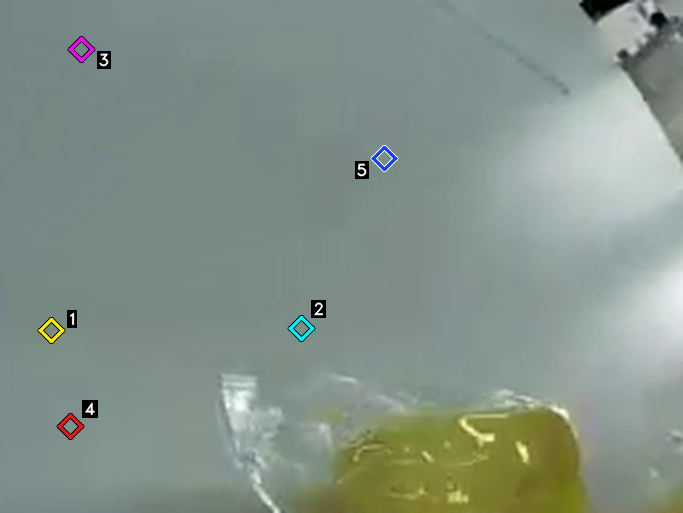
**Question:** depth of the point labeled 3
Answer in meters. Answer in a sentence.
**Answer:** The point labeled 3 sits 0.165m from the camera.

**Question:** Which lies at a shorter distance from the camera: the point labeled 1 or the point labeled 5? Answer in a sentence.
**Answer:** In this photo, of the point labeled 1 and the point labeled 5, the one closer to the camera is the point labeled 1.

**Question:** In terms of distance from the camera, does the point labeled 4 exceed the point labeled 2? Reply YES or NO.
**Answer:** NO

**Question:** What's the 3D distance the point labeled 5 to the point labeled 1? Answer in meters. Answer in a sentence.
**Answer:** The point labeled 1 lies at a distance from the point labeled 5 of about 0.153m.

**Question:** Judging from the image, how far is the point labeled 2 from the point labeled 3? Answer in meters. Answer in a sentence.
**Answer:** A string stretched from the point labeled 2 to the point labeled 3 would measure 0.120m.

